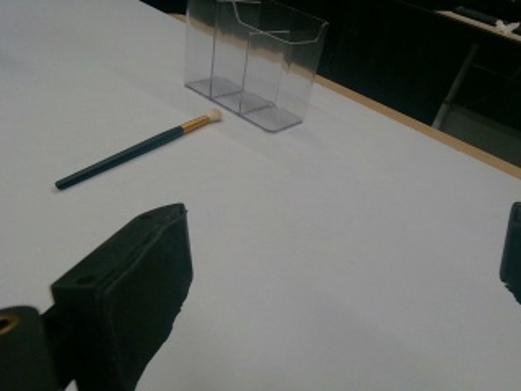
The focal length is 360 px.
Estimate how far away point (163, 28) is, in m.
0.526
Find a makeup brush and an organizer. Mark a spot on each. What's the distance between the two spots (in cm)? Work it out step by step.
Makeup brush: at (173, 134), depth ~ 28.7 cm
Organizer: at (254, 39), depth ~ 30.6 cm
Offset across the image ~ 10.6 cm
Depth offset = 30.6 - 28.7 = 1.9 cm
Straight-line distance = sqrt(offset across the image**2 + depth offset**2) = sqrt(10.6**2 + 1.9**2) = 10.8 cm
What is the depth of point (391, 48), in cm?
173.1
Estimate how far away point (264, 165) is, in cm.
29.4
